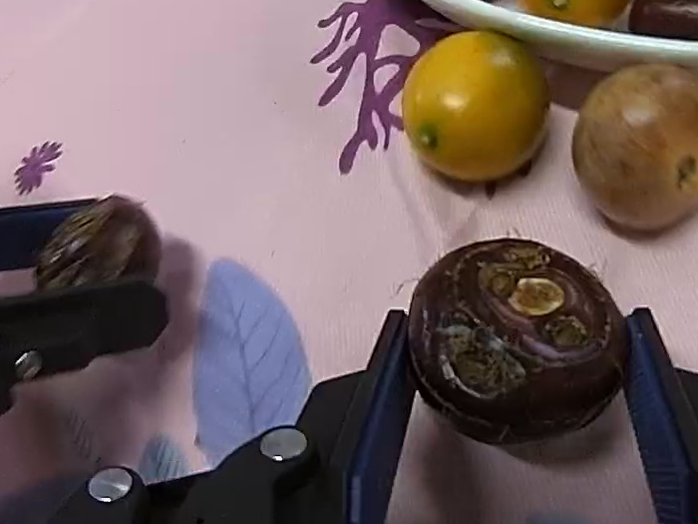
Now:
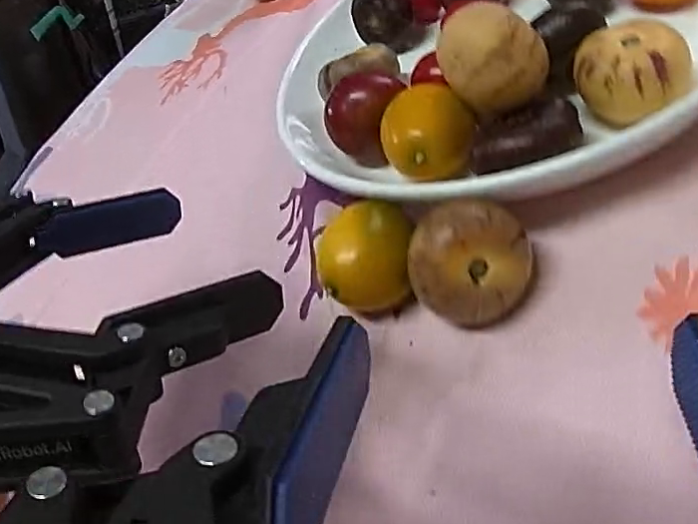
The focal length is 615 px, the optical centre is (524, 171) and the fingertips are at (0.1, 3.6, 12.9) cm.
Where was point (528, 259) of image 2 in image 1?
out of view
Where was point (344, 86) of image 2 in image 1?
out of view
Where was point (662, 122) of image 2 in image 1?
out of view
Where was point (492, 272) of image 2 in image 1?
[696, 175]
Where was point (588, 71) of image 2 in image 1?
out of view
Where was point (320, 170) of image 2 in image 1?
out of view
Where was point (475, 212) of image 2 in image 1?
[688, 92]
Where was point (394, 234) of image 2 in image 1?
[522, 84]
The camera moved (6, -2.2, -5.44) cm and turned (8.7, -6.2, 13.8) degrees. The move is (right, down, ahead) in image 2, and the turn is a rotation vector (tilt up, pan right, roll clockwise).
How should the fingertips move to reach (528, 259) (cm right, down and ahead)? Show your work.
Same point in image 1: out of view, so can't triangulate
Depth ≈ 20.1 cm
Right of the camera = (x − centre x) × depth ÷ focal length = (528 − 524) × 20.1 ÷ 615 = 0.1 cm
Down from the camera = (y − centre y) × depth ÷ focal length = (259 − 171) × 20.1 ÷ 615 = 2.9 cm
From the fingertips = (right, down, depth) − fingertips = (0.1, 2.9, 20.1) − (0.1, 3.6, 12.9) = (0.0, -0.7, 7.2) cm
Between the fingers? no
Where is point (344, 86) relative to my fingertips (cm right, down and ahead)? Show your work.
Same point in image 1: out of view, so can't triangulate
Depth ≈ 25.6 cm
Right of the camera ≈ -7.8 cm
Down from the camera ≈ -3.7 cm
From the fingertips = (right, down, depth) − fingertips = (-7.8, -3.7, 25.6) − (0.1, 3.6, 12.9) = (-7.9, -7.3, 12.7) cm
Between the fingers? no
